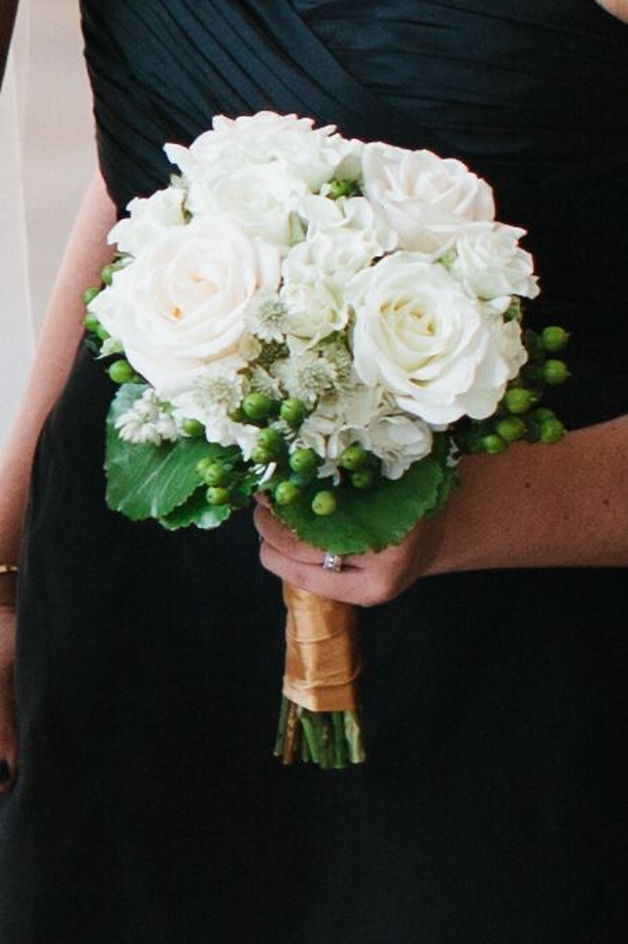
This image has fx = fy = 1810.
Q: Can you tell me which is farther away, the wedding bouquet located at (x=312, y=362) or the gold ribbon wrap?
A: the gold ribbon wrap
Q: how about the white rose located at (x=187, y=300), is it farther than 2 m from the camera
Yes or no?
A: no
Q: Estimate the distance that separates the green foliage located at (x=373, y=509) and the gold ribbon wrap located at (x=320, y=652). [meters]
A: 0.124 m
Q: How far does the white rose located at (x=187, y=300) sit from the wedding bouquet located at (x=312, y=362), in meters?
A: 0.069 m
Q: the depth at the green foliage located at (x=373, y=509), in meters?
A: 0.889 m
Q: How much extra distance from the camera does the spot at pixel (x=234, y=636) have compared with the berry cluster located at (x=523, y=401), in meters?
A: 0.245 m
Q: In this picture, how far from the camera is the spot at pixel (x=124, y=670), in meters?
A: 1.105 m
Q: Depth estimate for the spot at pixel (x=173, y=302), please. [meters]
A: 0.855 m
